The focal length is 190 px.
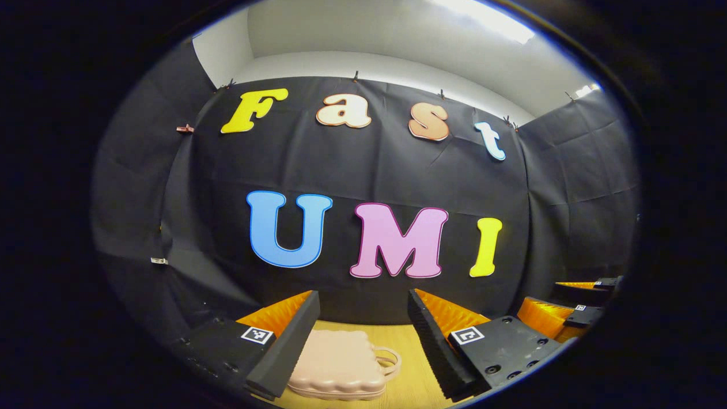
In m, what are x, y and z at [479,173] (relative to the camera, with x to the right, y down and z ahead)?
(0.549, -0.171, 0.757)

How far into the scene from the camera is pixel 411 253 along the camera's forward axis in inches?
25.79

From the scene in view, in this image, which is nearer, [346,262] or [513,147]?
[346,262]

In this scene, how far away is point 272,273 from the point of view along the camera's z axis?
0.64 metres

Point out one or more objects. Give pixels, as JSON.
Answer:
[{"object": "small pale pink suitcase", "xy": [341, 366]}, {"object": "wooden table", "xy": [412, 366]}]

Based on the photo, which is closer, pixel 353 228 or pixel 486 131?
pixel 353 228

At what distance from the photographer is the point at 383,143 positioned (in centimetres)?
72.6

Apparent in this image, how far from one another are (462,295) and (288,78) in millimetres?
1566

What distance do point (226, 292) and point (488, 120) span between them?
186.3 centimetres

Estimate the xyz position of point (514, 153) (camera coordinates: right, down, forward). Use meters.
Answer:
(0.946, -0.375, 0.838)

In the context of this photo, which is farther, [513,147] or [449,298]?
[513,147]

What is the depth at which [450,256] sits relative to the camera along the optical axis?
668 mm

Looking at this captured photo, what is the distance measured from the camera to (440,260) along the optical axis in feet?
2.18

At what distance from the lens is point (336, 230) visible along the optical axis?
0.66 m

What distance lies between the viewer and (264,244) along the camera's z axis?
0.62 metres

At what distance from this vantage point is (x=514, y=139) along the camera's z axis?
87.8 cm

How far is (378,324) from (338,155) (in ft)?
2.76

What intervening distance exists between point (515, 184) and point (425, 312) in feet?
3.54
